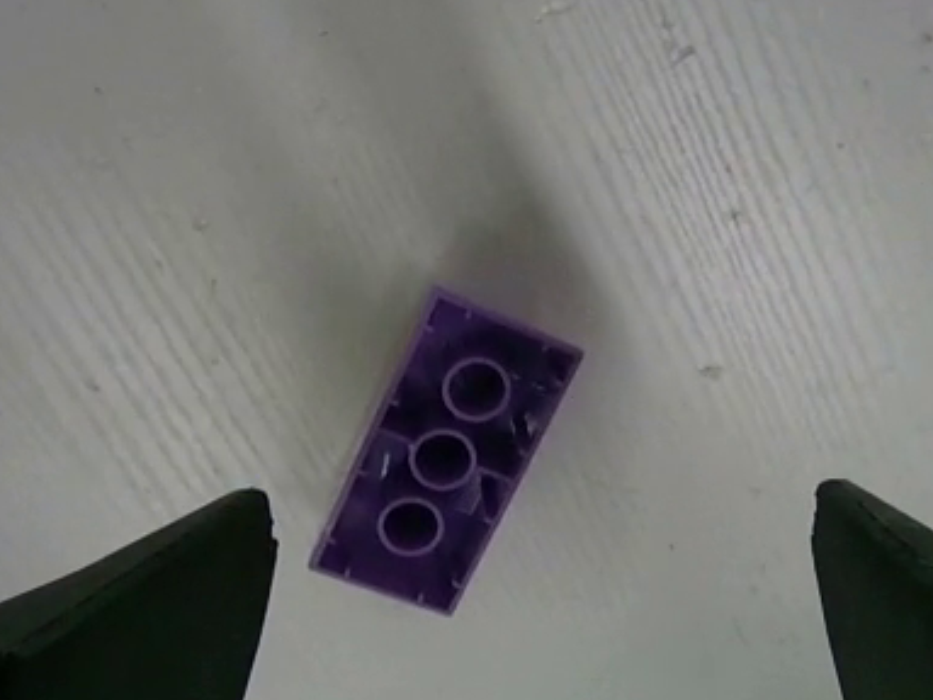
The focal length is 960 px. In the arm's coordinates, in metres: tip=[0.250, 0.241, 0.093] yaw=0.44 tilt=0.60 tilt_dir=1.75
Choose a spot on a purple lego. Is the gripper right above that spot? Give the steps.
Purple lego: pixel (445, 448)
Going straight down, the gripper lands at: (512, 420)
Offset right in the picture ≈ -0.013 m
Offset up in the picture ≈ -0.006 m
Picture right, in the arm's axes = (cos(yaw), sin(yaw)) = (cos(0.44), sin(0.44)) = (0.905, 0.426)
Picture up, in the arm's axes = (-sin(yaw), cos(yaw)) = (-0.426, 0.905)
Move = offset right * picture right + offset up * picture up = -0.013 * (0.905, 0.426) + (-0.006) * (-0.426, 0.905) = (-0.009, -0.011) m
Goal = tip + move = (0.250, 0.241) + (-0.009, -0.011) = (0.241, 0.230) m
Length of the move = sqrt((-0.009)^2 + (-0.011)^2) = 0.014 m
Lined up (within 0.02 m)? 0.014 < 0.02, so yes
